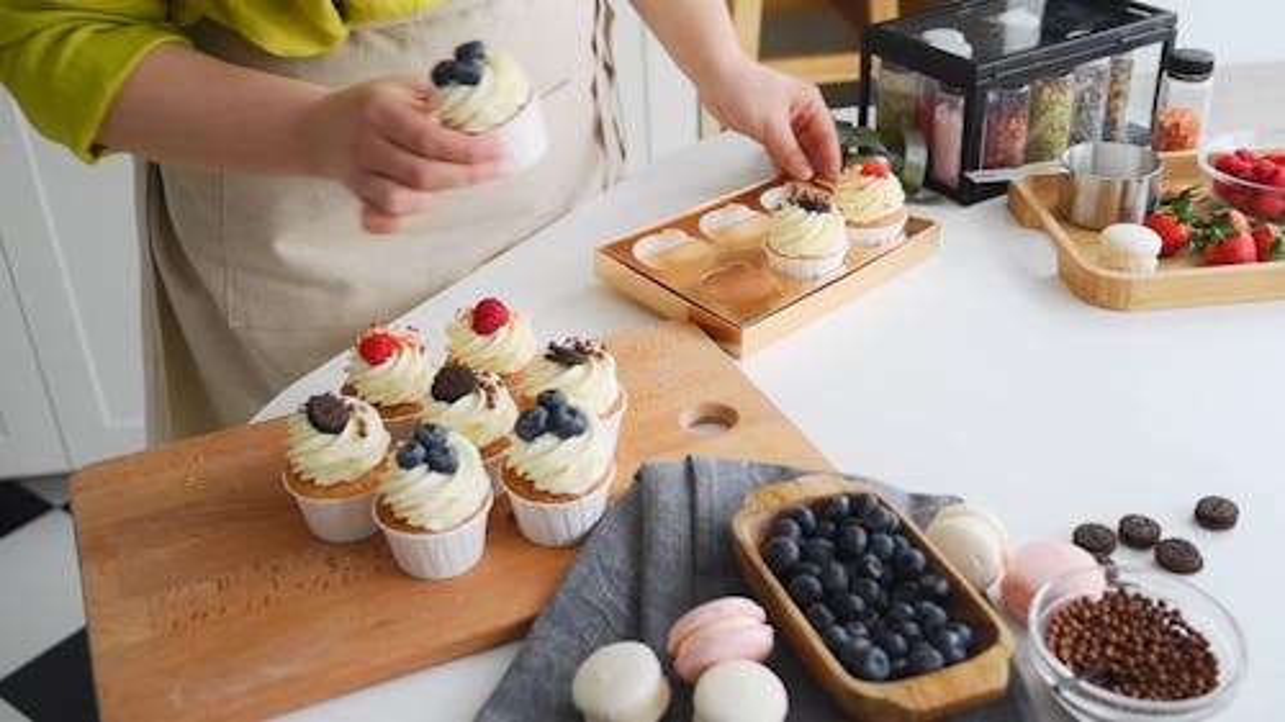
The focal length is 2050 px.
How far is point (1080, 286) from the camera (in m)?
1.451
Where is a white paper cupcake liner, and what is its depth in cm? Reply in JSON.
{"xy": [438, 545], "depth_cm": 117.8}
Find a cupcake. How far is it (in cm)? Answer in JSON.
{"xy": [435, 504], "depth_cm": 117.6}
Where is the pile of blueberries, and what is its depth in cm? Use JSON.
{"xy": [867, 587], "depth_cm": 110.9}
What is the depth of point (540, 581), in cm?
119.0
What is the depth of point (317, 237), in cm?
146.8
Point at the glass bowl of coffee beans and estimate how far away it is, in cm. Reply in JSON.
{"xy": [1134, 646], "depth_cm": 108.9}
